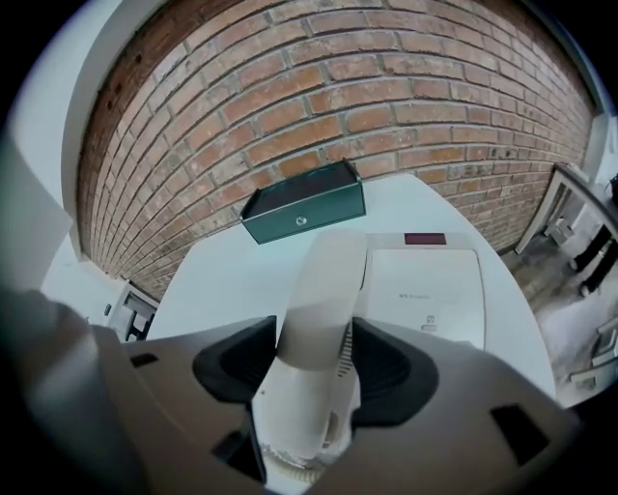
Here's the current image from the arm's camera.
- Give an estimate of the distance between pixel (299, 131) and the box at pixel (304, 216).
- roughly 20.5 cm
- The box at pixel (304, 216): how much farther than pixel (370, 252)?
- roughly 14.6 cm
- Need depth of pixel (219, 135) from the camera.
- roughly 27.1 cm
- closest to cam between pixel (326, 144) and pixel (194, 260)?
- pixel (326, 144)
- Compute the norm of the vector from pixel (219, 135) to pixel (198, 297).
- roughly 39.6 cm
- Say the depth of pixel (320, 141).
- roughly 29.9 cm
